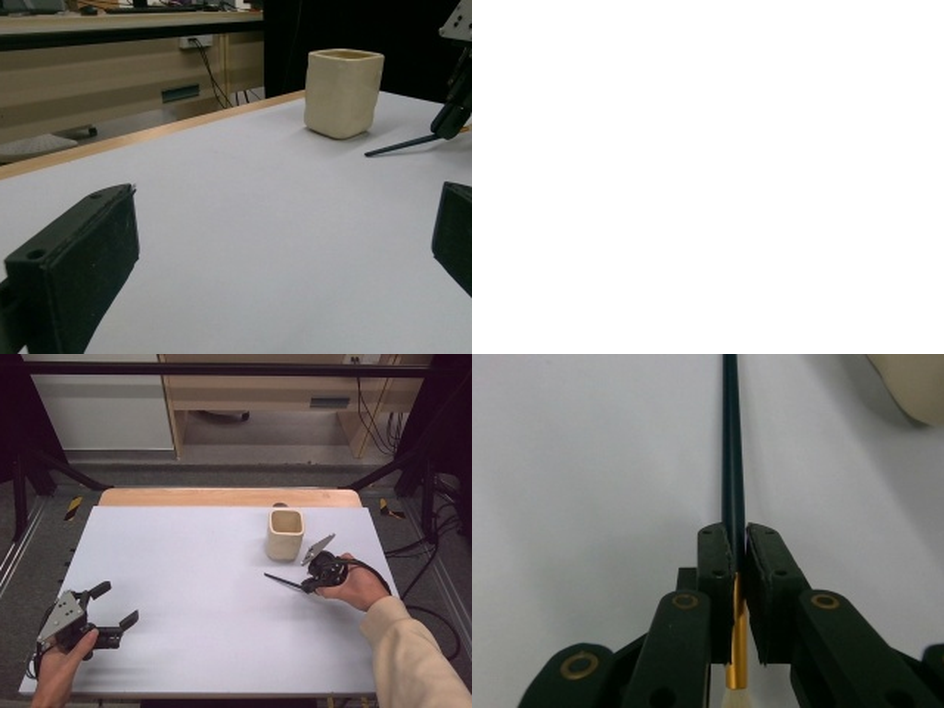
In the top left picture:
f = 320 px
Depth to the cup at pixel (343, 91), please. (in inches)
~16.0 inches
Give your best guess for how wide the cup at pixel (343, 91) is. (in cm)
~9.8 centimeters
